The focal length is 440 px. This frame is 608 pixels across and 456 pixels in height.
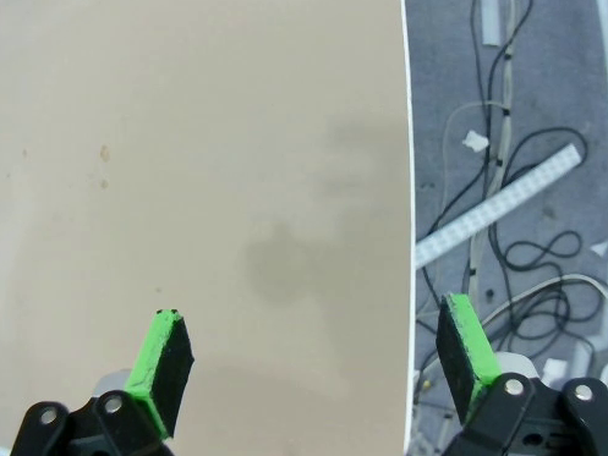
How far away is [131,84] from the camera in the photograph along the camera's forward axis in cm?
29.8

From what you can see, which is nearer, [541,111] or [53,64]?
[53,64]

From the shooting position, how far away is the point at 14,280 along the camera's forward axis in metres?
0.323

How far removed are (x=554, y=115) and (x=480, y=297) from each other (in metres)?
0.568

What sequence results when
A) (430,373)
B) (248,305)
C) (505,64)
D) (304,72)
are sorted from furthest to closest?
(430,373) > (505,64) > (248,305) > (304,72)

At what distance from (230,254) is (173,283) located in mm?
50

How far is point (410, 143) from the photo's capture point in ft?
0.972

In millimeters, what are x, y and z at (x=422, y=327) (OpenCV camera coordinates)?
(332, 279, 1195)

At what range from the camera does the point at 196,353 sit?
32.5 centimetres

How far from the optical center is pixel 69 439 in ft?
0.272

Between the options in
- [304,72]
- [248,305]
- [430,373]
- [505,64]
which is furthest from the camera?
[430,373]

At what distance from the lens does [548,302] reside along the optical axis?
1179 mm

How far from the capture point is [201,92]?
0.975 ft

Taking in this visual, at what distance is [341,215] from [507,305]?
1.067 metres

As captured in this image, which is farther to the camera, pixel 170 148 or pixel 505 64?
pixel 505 64

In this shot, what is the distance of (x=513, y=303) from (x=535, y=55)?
720mm

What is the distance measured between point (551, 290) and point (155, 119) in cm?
124.1

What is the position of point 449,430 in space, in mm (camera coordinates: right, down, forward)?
(455, 643, 1247)

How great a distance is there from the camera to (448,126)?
1124 millimetres

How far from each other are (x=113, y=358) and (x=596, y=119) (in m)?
1.348

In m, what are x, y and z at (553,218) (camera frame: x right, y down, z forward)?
(0.721, -0.023, 1.144)

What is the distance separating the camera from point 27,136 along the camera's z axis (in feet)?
1.001
